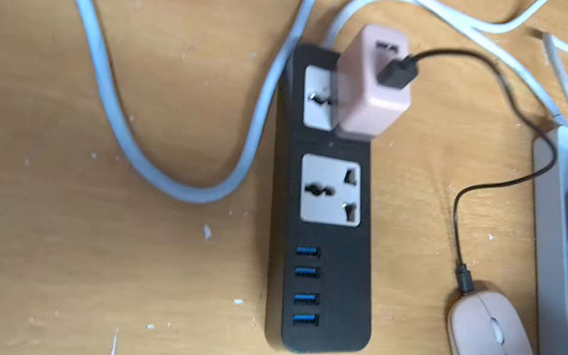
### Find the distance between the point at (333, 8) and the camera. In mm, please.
287 mm

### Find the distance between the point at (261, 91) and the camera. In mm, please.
240 mm

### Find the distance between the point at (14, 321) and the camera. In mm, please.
192 mm

